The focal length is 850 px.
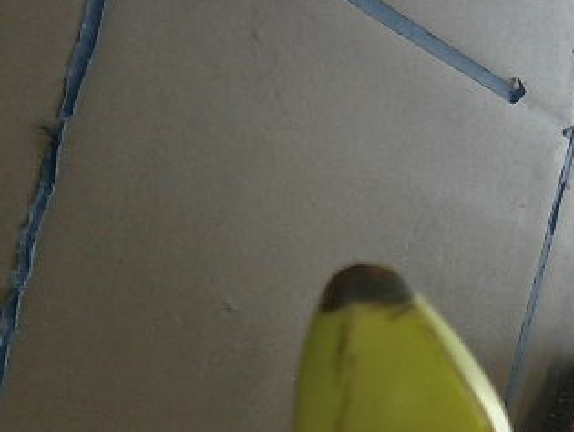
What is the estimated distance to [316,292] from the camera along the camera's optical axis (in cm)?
44.1

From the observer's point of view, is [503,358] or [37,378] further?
[503,358]

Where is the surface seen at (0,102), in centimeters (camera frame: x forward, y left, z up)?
(30.9, 10.1, 4.0)

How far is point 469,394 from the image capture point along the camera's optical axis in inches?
4.73

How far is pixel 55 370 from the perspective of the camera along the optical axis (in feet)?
1.119

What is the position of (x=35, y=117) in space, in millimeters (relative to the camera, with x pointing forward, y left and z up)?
(319, 92, 36)

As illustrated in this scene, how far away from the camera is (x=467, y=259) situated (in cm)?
53.5

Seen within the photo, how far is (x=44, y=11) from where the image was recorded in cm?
31.4

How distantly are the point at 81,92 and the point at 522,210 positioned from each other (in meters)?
0.343

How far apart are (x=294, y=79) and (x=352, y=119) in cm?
4.7

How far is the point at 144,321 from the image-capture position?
36.7 cm

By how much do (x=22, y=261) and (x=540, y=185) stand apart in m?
0.381

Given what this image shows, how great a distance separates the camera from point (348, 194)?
0.446 meters

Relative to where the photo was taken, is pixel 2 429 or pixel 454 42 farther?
pixel 454 42

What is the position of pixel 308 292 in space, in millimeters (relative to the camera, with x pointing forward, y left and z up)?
(436, -11, -39)

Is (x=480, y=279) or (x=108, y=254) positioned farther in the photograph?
(x=480, y=279)

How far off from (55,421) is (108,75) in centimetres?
13.9

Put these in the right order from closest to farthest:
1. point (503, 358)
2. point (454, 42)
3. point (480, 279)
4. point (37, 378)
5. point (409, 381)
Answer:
point (409, 381)
point (37, 378)
point (454, 42)
point (480, 279)
point (503, 358)

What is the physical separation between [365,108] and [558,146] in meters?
0.215

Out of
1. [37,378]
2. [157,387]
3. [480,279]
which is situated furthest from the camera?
[480,279]

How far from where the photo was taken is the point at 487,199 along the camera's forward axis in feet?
1.773

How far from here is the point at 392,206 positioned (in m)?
0.474

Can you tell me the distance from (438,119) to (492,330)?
0.545 feet
